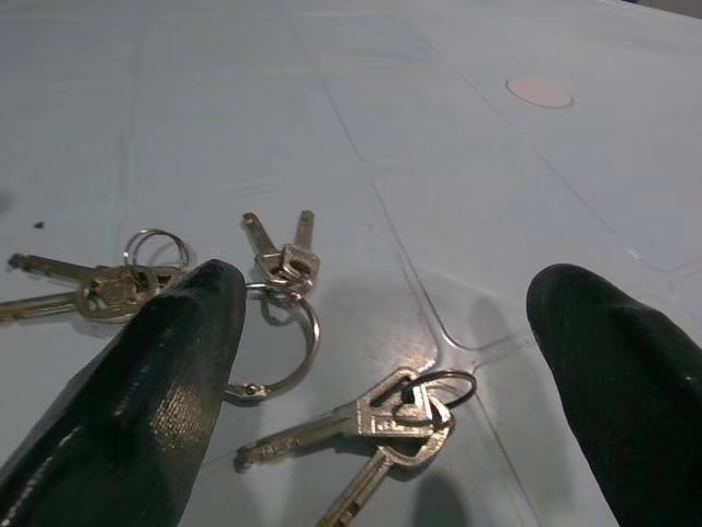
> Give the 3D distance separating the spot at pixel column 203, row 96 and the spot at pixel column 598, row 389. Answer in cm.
22.8 cm.
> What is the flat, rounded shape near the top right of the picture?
It is a pale pink oval spot on the surface.
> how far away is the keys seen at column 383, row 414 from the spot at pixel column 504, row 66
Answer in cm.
29.6 cm.
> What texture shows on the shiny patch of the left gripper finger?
A fine, woven-looking grid
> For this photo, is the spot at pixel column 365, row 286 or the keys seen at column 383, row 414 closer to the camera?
The keys seen at column 383, row 414.
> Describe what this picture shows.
Three sets of metal keys on rings lie on a pale grey surface between two dark gripper fingers.
